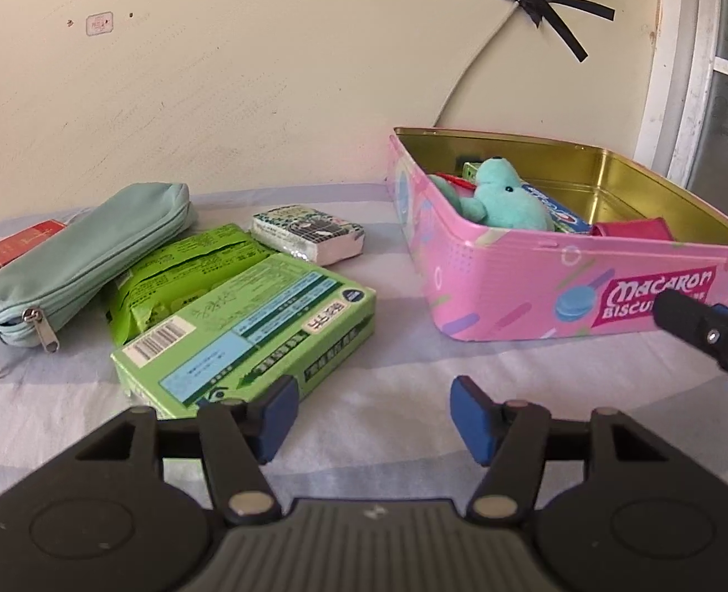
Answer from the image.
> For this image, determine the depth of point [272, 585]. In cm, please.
4.4
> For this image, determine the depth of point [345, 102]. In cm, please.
42.9
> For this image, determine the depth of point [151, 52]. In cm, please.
34.3
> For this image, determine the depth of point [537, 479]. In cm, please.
6.7
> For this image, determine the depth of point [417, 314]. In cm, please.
25.9
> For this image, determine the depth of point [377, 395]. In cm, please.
20.2
